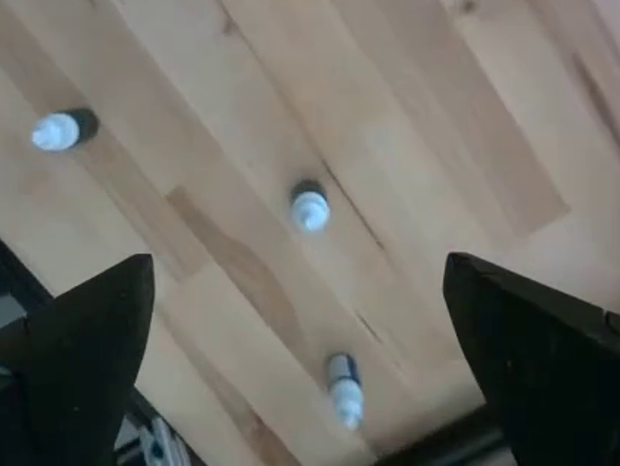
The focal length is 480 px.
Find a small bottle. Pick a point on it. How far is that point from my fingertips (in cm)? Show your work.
Where the fingertips would meet: pixel (312, 282), depth: about 10.9 cm
Small bottle: pixel (345, 384), depth: about 26.6 cm
Forward = object depth - fingertip depth = 26.6 - 10.9 = 15.7 cm
Right of the fingertips: about 3.4 cm
Down from the fingertips: about 8.3 cm
Total distance = sqrt(forward^2 + right^2 + down^2) = sqrt(15.7^2 + 3.4^2 + 8.3^2) = 18.1 cm
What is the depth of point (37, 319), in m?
0.073
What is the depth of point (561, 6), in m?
0.233
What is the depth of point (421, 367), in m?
0.291
